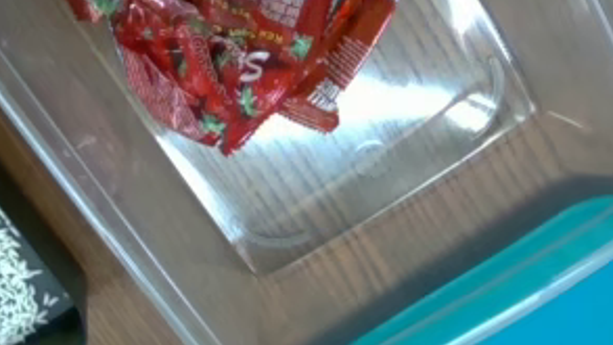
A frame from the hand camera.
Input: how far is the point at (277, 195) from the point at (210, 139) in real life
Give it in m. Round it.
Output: 0.05 metres.
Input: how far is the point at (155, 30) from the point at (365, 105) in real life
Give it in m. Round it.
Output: 0.10 metres.
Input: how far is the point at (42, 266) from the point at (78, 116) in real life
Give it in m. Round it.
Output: 0.08 metres.
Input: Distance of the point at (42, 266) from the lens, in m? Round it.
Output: 0.32 metres.
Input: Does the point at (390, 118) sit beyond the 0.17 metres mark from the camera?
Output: Yes.
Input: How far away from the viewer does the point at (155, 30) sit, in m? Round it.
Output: 0.28 metres.
